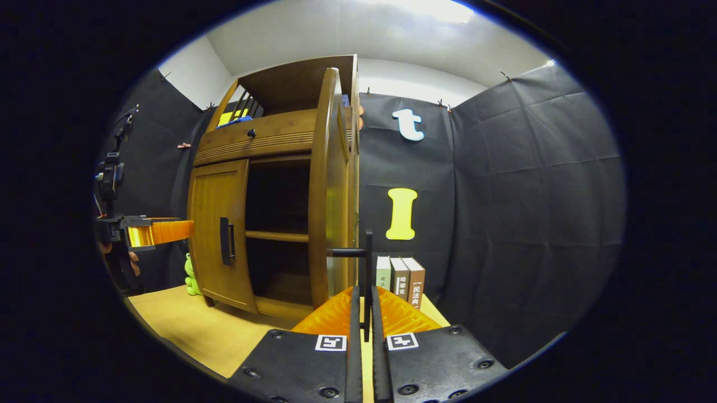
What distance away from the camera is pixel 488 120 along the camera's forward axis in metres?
0.707

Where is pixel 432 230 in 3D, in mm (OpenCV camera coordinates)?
(435, 167, 1001)

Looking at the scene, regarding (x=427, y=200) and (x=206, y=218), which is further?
(x=427, y=200)

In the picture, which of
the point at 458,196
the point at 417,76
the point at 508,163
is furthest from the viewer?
the point at 417,76

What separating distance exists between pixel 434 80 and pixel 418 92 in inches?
32.24

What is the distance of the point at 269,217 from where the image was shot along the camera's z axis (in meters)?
0.763

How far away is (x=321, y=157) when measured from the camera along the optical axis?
6.62 inches

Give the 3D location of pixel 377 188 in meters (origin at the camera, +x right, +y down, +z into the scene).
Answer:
(0.098, -0.108, 1.008)

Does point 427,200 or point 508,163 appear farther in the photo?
point 427,200

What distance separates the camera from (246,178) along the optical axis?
0.417 metres

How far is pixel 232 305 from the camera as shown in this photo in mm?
385

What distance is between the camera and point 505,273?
561 millimetres

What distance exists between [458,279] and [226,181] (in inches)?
47.68

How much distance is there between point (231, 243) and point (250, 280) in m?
0.135

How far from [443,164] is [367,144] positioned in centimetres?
49.7

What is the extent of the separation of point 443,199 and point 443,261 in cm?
43.5

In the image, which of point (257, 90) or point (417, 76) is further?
point (417, 76)

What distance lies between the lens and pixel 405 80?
4.860ft

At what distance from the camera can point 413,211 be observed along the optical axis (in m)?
1.010

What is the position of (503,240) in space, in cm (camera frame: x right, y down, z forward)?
(66.8, 18.7, 62.4)

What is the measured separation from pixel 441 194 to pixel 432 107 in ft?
2.541

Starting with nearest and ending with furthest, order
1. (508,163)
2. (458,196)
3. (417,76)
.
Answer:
(508,163), (458,196), (417,76)

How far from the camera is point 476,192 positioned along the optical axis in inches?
32.74
